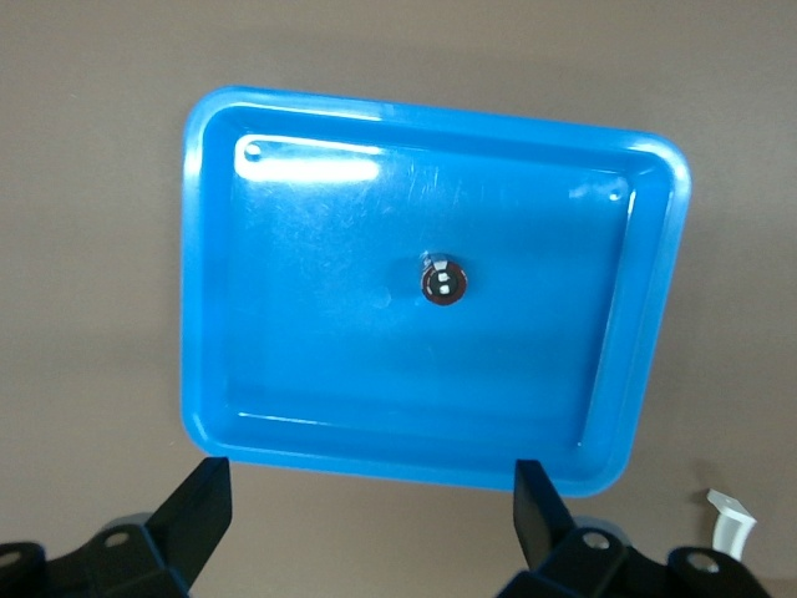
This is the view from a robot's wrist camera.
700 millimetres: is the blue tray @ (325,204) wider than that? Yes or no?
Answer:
no
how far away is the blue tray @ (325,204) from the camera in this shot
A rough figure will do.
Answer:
35 centimetres
